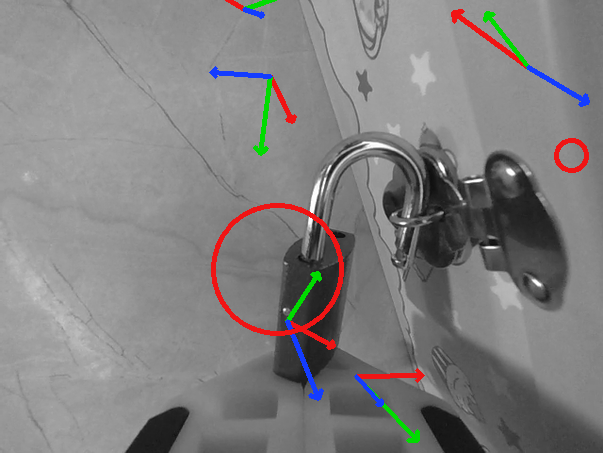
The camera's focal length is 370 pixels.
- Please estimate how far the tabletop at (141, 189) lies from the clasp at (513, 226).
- 8.5 cm
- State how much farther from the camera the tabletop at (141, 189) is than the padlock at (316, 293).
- 3.0 cm
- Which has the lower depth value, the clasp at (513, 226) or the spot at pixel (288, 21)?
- the clasp at (513, 226)
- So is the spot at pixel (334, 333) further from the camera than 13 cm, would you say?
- no
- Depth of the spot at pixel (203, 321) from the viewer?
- 10.7 cm
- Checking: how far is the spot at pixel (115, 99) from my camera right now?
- 9.2 cm
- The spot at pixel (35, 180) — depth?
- 9.2 cm
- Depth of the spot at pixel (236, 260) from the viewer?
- 10.6 cm
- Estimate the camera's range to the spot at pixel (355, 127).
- 9.4 cm
